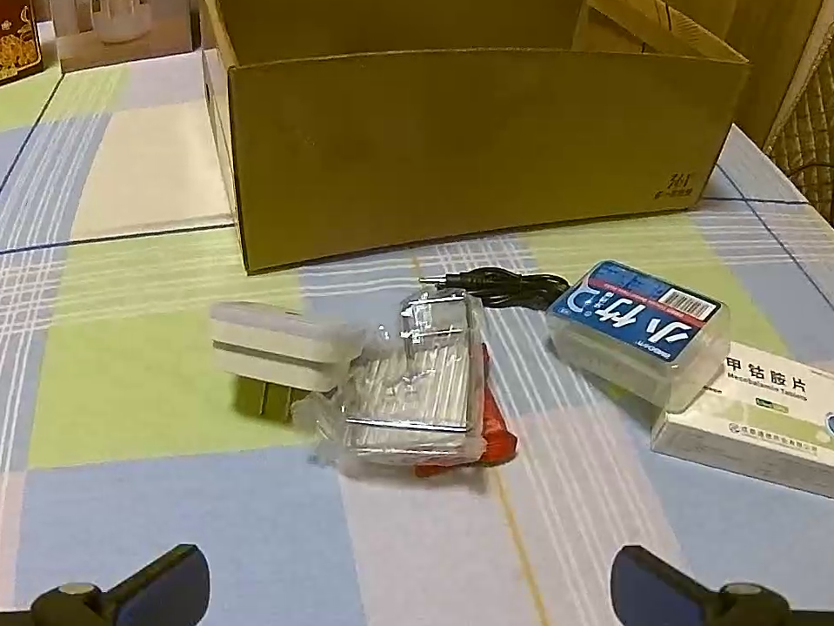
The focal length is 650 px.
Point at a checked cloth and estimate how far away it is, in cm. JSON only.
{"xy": [76, 398], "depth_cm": 28.5}
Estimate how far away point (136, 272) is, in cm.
34.0
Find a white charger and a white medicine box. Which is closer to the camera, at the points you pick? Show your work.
White charger: at (276, 351), depth ≈ 25.4 cm
White medicine box: at (763, 419), depth ≈ 30.0 cm
Comparison: 25.4 < 30.0
Closer to the camera: white charger
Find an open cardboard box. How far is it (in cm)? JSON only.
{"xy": [469, 129], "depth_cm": 33.1}
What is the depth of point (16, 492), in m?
0.25
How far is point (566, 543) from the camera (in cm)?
27.4
